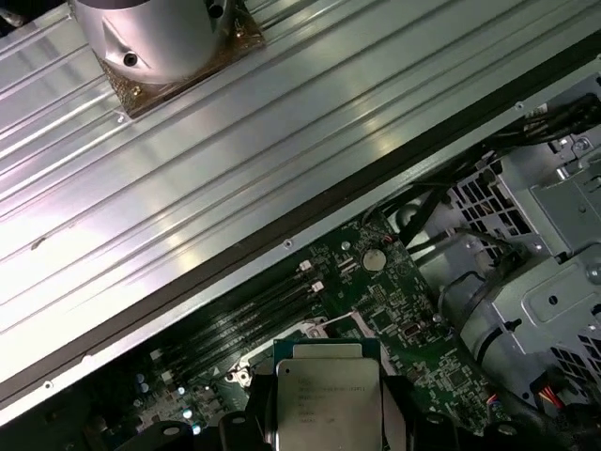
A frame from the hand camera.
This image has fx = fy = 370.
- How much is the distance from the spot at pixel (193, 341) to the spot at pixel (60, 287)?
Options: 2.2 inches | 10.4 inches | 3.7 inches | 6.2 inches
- 6.2 inches
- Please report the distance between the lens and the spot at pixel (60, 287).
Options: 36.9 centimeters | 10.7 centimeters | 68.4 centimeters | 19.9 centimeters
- 36.9 centimeters
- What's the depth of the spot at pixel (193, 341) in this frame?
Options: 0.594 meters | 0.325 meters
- 0.325 meters
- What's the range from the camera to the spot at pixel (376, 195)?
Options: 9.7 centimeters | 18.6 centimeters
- 18.6 centimeters
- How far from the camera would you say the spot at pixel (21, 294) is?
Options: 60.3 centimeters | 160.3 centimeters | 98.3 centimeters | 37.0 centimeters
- 37.0 centimeters
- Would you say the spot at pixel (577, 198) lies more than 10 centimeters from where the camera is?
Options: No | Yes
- Yes
